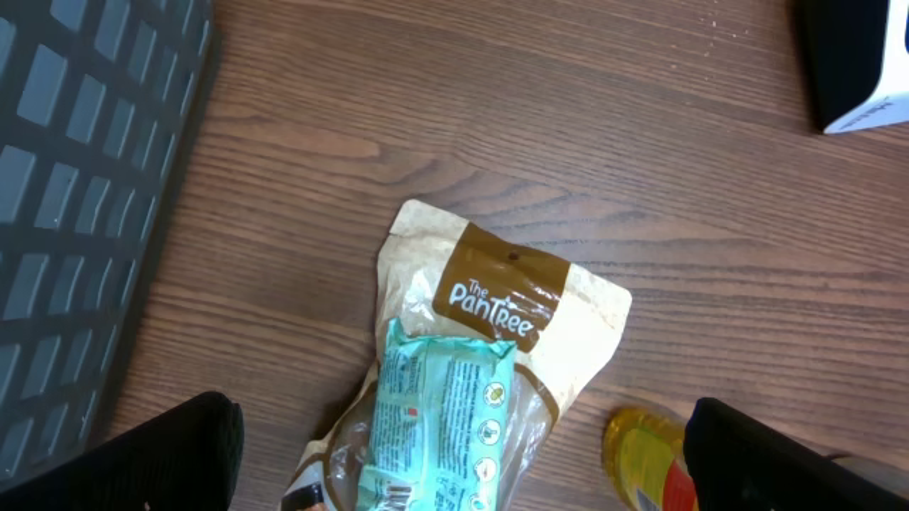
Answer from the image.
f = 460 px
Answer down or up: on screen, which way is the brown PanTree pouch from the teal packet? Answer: Up
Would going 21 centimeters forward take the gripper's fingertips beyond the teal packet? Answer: Yep
